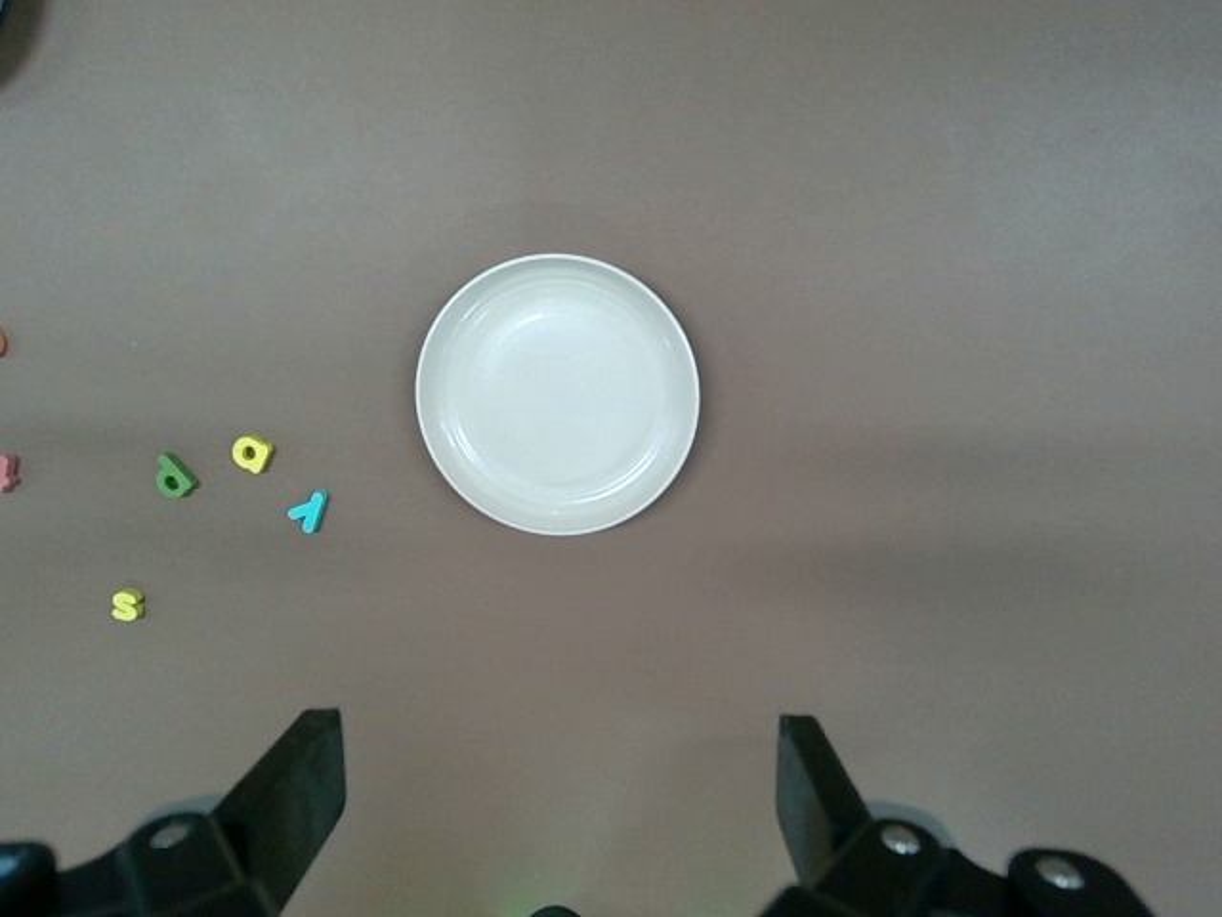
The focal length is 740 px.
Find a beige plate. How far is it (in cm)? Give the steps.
Position in the image: (560, 394)
Endpoints: (415, 395), (699, 395)
Size in pixels = 699 - 415 = 284 px
Actual size ≈ 20.0 cm
Depth = focal length × actual size / size in pixels = 740 × 20.0 / 284 = 52.1 cm
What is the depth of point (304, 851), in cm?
13.0
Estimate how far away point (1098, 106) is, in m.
0.481
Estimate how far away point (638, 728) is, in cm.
60.5
